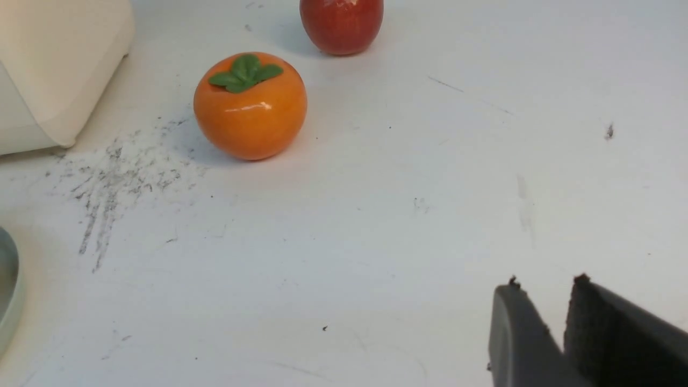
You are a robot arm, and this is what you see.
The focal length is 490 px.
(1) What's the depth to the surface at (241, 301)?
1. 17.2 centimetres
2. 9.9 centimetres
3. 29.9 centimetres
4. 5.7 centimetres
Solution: 3
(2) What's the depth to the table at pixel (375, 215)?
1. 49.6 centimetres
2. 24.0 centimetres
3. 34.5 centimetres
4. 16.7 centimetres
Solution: 3
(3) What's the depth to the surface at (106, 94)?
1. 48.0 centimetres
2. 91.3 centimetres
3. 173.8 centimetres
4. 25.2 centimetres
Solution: 1
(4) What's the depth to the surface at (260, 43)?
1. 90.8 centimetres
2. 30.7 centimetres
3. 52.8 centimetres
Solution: 3
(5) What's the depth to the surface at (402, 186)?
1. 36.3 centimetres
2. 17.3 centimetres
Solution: 1
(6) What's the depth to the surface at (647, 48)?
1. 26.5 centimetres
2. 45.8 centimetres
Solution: 2
